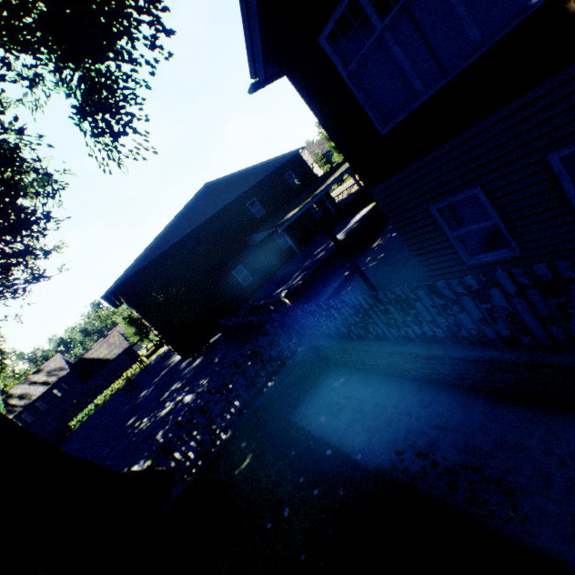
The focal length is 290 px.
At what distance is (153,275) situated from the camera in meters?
21.0

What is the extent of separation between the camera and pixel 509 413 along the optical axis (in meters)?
4.38

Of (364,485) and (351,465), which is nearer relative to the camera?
(364,485)

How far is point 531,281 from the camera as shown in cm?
319

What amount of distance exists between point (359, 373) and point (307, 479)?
137 inches

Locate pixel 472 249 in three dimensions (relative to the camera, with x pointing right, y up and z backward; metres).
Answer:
(5.10, 1.03, -8.03)

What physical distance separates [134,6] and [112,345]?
62834 millimetres

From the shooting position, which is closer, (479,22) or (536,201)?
(536,201)

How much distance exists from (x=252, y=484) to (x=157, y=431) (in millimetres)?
8293

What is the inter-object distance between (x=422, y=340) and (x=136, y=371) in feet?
147

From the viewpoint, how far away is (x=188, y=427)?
32.6 feet

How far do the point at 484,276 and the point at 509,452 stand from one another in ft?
8.25

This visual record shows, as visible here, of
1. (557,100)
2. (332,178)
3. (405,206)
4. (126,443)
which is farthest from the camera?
(332,178)

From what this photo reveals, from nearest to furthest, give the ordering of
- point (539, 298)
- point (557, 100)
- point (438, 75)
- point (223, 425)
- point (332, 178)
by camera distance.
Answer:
1. point (539, 298)
2. point (557, 100)
3. point (223, 425)
4. point (438, 75)
5. point (332, 178)

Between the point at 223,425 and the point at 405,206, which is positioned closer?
the point at 405,206

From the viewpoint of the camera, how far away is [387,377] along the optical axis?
268 inches

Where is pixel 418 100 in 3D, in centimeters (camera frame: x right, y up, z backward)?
(223, 319, -499)

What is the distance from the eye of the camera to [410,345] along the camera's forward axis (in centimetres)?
549

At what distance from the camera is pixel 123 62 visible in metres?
11.1

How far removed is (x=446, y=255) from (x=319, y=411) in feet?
16.0

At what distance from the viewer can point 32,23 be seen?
11893 mm

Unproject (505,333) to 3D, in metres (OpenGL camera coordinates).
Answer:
(2.91, -0.62, -3.90)

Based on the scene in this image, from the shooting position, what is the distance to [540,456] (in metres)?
3.71
